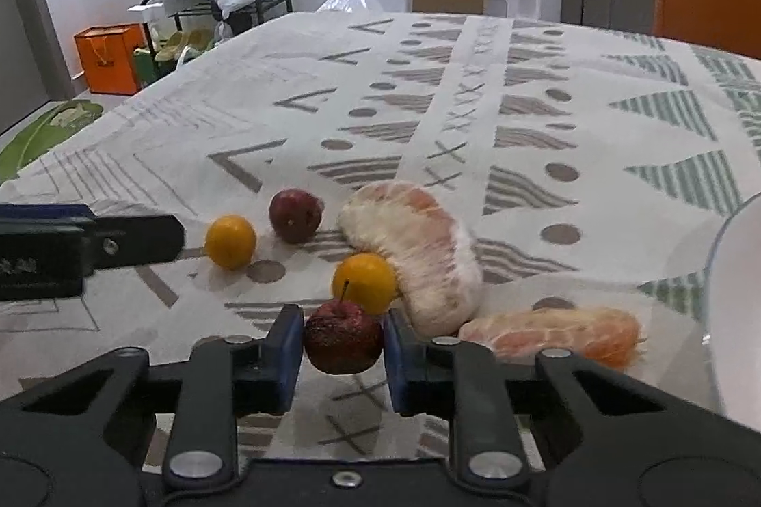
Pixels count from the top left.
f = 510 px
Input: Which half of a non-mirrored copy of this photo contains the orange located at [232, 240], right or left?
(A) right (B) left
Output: (B) left
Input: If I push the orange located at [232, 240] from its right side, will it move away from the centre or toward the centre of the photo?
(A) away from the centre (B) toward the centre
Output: (A) away from the centre
